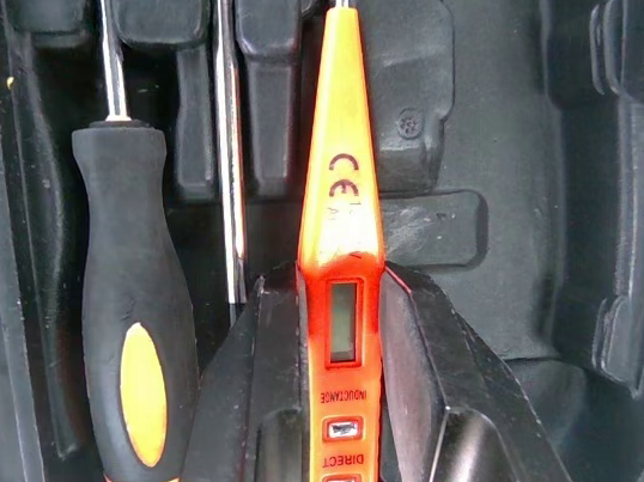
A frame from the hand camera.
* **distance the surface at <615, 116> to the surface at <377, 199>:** 5.3 centimeters.
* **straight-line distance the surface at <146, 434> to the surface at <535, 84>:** 11.4 centimeters.
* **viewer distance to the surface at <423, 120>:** 9.2 centimeters.
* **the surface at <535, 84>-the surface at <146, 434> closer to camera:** The surface at <146, 434>.
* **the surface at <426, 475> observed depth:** 6.4 centimeters.
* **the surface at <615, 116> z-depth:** 10.0 centimeters.
